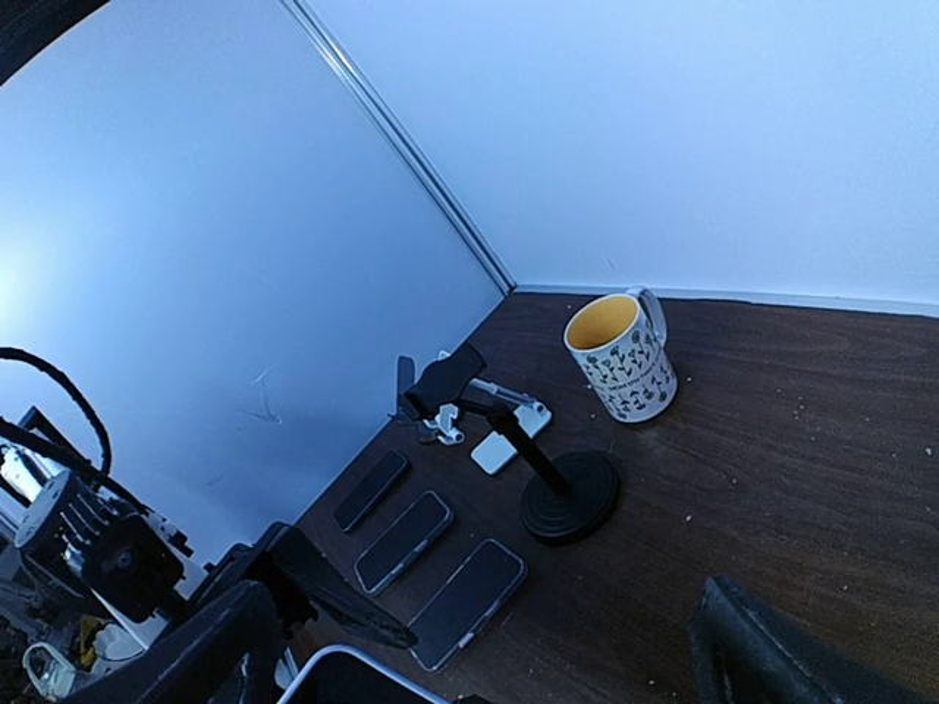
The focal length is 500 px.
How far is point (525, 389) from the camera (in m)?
0.70
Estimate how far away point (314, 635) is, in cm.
54.8
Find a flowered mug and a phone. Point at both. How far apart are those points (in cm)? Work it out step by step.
Flowered mug: at (621, 374), depth ≈ 48.3 cm
Phone: at (429, 517), depth ≈ 59.9 cm
Gap across the image ≈ 27.5 cm
Depth gap = 59.9 - 48.3 = 11.6 cm
Distance = sqrt(gap across the image^2 + depth gap^2) = sqrt(27.5^2 + 11.6^2) = 29.8 cm
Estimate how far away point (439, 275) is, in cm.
96.7
